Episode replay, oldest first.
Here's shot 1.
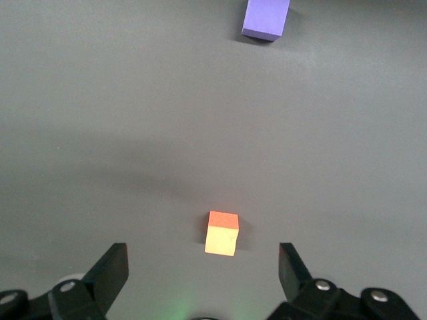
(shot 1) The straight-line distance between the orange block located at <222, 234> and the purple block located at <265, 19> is 38.8 centimetres.
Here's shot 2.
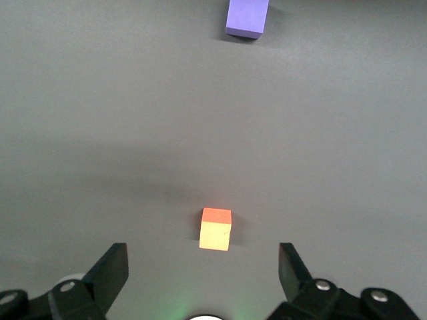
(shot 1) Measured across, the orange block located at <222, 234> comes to 6.3 centimetres.
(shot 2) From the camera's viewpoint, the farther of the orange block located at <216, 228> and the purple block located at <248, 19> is the orange block.
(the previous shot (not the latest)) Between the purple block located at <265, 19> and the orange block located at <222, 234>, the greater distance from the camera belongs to the orange block.
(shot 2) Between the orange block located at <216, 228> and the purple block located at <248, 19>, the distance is 38.4 centimetres.
